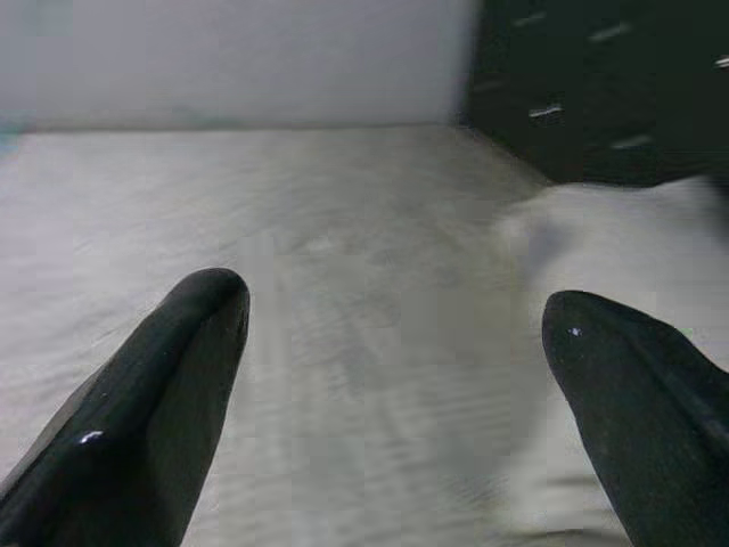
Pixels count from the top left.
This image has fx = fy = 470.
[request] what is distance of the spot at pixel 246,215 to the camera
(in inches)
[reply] 34.0
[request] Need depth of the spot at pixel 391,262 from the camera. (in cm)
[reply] 77.2
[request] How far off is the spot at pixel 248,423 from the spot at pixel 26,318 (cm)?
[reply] 34.9
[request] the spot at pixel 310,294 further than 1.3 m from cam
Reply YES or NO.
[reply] NO
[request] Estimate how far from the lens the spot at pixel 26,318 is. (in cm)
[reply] 59.9
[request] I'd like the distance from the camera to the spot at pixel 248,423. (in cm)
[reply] 49.3
